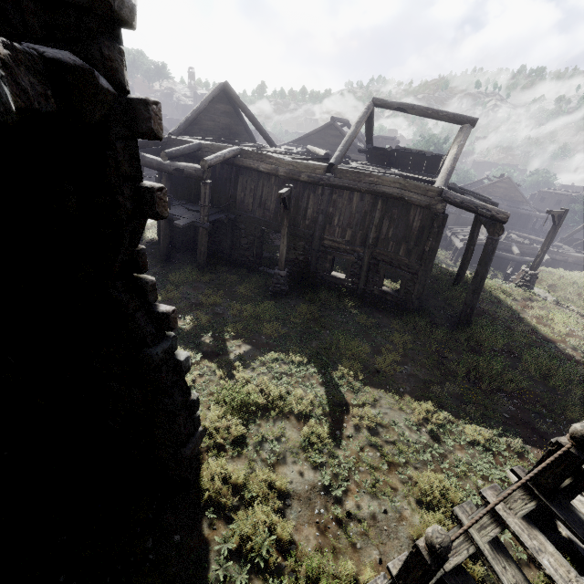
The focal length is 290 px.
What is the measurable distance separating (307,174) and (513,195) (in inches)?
1755

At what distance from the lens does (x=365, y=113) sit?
14.5 metres

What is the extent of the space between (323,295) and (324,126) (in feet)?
68.1

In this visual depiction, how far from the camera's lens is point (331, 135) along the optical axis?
27.3 metres

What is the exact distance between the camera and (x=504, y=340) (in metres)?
11.6

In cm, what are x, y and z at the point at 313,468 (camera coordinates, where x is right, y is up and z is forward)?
(48, -391, 647)

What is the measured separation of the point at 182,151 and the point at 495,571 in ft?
52.9

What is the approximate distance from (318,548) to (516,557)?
374 cm

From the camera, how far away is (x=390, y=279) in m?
16.1

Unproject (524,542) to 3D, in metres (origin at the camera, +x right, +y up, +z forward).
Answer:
(2.97, -3.20, 3.73)

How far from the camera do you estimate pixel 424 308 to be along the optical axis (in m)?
13.8

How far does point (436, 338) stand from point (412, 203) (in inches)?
215

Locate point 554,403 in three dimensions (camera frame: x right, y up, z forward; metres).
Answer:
(8.09, -3.45, 9.01)

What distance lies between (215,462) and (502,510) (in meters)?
4.91

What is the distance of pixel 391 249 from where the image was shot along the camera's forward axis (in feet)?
41.1

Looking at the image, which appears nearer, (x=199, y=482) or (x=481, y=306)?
(x=199, y=482)

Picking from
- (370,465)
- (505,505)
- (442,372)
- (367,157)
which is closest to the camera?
(505,505)

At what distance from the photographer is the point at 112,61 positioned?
2.75 meters

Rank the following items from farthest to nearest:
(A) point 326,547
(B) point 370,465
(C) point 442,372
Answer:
1. (C) point 442,372
2. (B) point 370,465
3. (A) point 326,547

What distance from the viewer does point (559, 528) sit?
552 cm

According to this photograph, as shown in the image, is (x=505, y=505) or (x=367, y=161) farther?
(x=367, y=161)

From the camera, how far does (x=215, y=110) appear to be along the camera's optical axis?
1812 cm

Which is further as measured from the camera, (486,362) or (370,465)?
(486,362)
